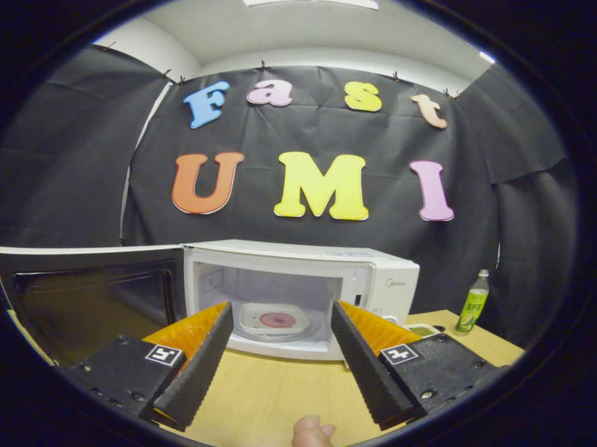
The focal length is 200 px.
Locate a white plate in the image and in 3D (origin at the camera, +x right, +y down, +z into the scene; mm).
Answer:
(250, 319), at (-111, 268, 426)

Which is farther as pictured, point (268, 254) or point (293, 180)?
point (293, 180)

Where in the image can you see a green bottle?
[472, 309]

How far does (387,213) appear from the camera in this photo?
0.715 meters

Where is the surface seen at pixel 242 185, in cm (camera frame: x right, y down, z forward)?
(-22.2, -17.4, 76.7)

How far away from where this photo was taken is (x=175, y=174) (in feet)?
2.406

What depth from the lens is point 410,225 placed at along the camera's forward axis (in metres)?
0.689

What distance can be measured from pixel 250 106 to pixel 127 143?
0.672m

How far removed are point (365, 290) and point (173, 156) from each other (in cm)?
93.8

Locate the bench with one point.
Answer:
[260,397]

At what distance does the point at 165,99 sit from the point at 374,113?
113.0 centimetres

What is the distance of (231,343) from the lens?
1.087 feet

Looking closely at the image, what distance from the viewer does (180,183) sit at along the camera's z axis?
0.724m

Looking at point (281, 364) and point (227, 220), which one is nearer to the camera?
point (281, 364)

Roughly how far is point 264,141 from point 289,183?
249 millimetres

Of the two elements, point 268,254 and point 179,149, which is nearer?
point 268,254

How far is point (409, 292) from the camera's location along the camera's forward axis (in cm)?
27.0

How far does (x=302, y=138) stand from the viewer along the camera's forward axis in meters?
0.797

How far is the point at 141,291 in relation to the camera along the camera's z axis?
21.3cm

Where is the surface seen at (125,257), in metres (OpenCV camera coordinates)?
(-0.217, 0.049, 0.177)
